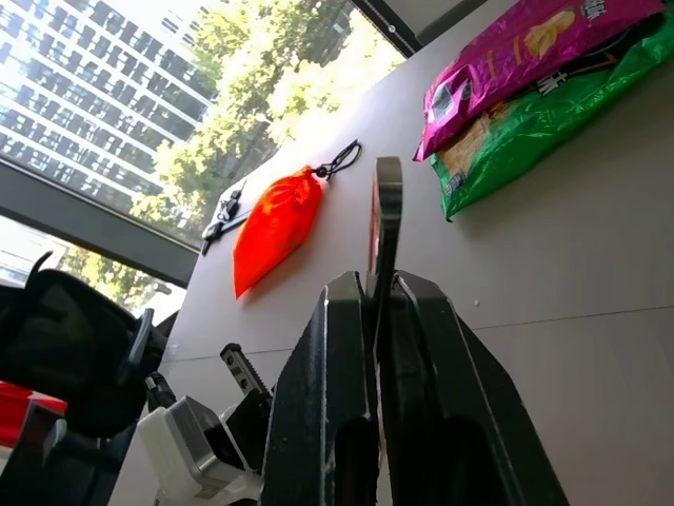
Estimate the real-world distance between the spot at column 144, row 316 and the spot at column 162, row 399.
around 94.8 centimetres
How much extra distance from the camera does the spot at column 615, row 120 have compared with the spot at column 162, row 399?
around 6.5 centimetres
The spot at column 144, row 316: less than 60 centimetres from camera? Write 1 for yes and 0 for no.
0
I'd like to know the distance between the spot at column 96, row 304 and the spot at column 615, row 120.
around 118.2 centimetres
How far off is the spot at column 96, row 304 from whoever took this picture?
around 109.6 centimetres
